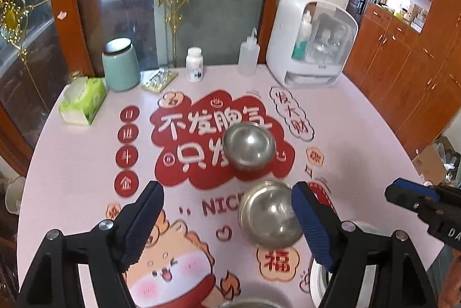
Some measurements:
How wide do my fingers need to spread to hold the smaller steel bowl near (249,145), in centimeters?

Somewhere near 11.0 cm.

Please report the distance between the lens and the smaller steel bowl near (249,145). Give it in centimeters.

Close to 43.4 cm.

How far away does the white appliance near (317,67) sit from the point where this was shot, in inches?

22.4 in from the camera.

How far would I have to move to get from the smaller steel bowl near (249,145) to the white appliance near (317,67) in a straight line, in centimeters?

Straight line: 35.6 cm.

